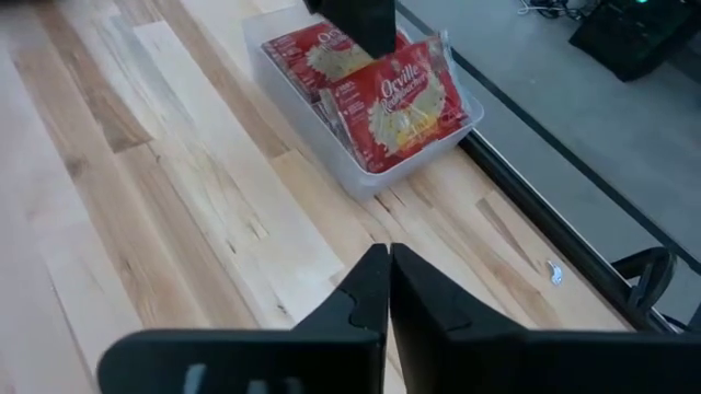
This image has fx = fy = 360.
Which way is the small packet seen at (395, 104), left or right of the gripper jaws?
Right
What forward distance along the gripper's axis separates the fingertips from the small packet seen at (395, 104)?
32.3 cm
